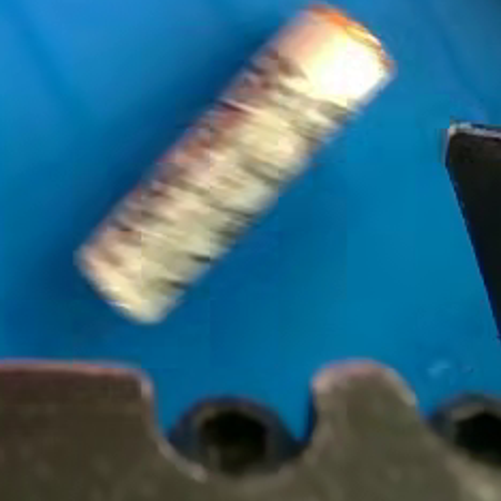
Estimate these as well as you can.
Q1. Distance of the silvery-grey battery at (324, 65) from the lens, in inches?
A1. 4.4 in

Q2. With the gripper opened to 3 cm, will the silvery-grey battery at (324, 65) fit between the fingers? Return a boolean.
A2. True

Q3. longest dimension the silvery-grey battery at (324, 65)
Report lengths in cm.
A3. 5.0 cm

